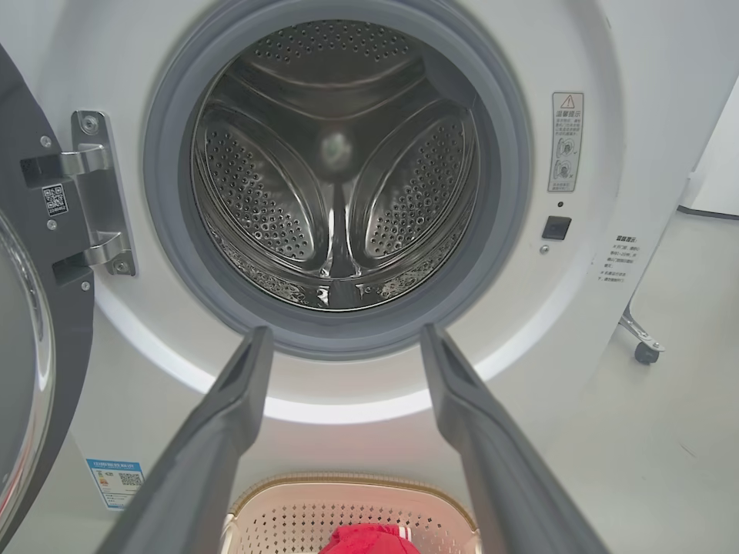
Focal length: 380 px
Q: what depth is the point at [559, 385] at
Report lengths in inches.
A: 15.9
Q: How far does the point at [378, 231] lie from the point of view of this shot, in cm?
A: 65.8
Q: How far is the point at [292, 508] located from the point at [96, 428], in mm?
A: 241
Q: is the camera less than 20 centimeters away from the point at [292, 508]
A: no
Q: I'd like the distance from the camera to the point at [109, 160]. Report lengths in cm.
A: 27.2
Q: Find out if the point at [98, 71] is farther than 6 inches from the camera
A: yes
